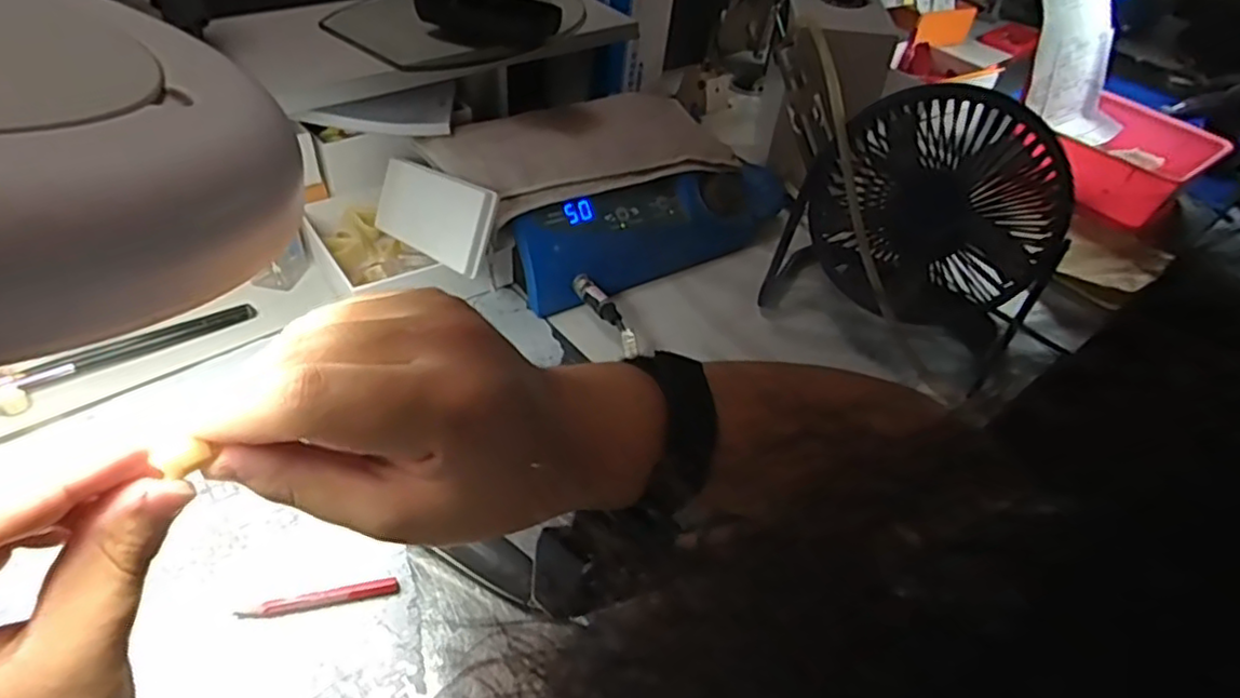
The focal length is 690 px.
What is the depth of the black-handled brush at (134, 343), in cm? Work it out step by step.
Edges: (13, 382), (256, 310)
Physical span across the view ≈ 17.1 cm
Span in the image = √((256 − 13)² + (382 − 310)²) = 253 px
Distance from the camera = focal length × physical span ÷ span in the image = 690 × 17.1 ÷ 253 = 46.6 cm
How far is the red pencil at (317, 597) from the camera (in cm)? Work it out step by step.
Edges: (236, 615), (400, 583)
Physical span across the view ≈ 8.6 cm
Span in the image = √((400 − 236)² + (615 − 583)²) = 167 px
Distance from the camera = focal length × physical span ÷ span in the image = 690 × 8.6 ÷ 167 = 35.5 cm
